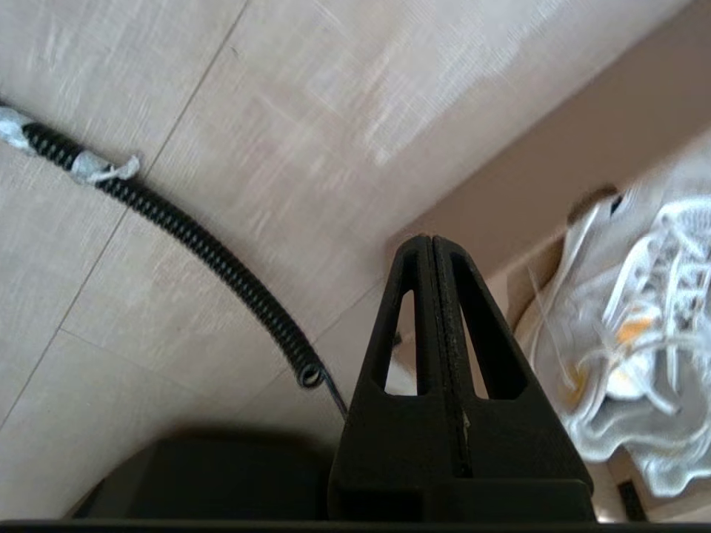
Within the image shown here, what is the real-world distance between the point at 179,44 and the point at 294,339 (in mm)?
221

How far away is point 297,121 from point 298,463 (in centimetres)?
37.9

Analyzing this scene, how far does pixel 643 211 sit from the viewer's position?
311mm

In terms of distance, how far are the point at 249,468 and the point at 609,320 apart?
399 mm

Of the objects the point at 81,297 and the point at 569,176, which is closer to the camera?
the point at 569,176

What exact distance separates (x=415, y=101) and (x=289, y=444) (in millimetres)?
406

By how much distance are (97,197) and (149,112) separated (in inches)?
3.47

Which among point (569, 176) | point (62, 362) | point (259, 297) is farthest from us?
point (62, 362)

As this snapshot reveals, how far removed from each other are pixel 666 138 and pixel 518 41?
11.9 cm

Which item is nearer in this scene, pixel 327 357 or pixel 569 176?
pixel 569 176

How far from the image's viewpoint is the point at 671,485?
37.0 cm

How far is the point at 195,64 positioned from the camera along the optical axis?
0.33m

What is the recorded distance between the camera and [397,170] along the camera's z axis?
362mm

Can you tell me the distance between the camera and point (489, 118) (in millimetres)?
338

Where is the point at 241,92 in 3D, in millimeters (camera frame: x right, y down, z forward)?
(-77, -119, 334)

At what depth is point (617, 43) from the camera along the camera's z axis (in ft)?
1.01

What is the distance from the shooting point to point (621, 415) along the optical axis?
0.35 m

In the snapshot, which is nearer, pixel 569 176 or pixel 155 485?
pixel 569 176

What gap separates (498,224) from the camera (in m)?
0.30

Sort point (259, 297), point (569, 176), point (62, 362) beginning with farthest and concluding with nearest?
point (62, 362)
point (259, 297)
point (569, 176)

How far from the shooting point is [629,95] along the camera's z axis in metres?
0.28

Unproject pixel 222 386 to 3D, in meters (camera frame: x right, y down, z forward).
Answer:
(-0.137, 0.125, 0.506)

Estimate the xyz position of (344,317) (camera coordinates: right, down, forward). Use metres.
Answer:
(-0.009, 0.047, 0.441)
